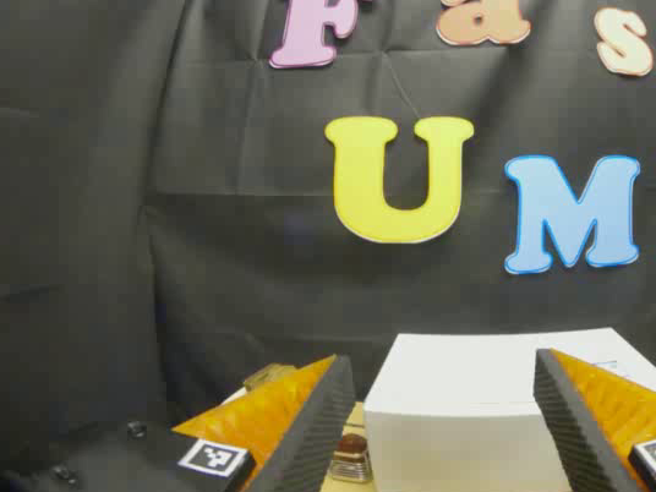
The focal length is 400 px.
Query: how far apart pixel [446, 6] and pixel [432, 147]
[inches] Reply in plain English.
Result: Just about 18.2 inches.
Query: camera to pixel [432, 147] distance pls
[inches] Reply in plain English.
Result: It's roughly 33.4 inches from the lens.
Query: Estimate how far from the lens pixel [403, 443] is. [inches] Reply in plain English.
Result: Approximately 19.3 inches.
Query: What's nearer the camera in this picture, pixel [417, 449] or pixel [446, 6]? Reply in plain English.
Result: Should be pixel [417, 449].
Query: If I'm looking through this camera, how far away is pixel [181, 288], in inches? Reply in plain English.
Result: About 38.4 inches.
Query: Check whether the distance from the camera to pixel [555, 72] exceeds 20 inches.
Result: yes
Query: Can you measure pixel [417, 449] to pixel [479, 116], in inches? Reply in plain English.
Result: Looks like 31.7 inches.
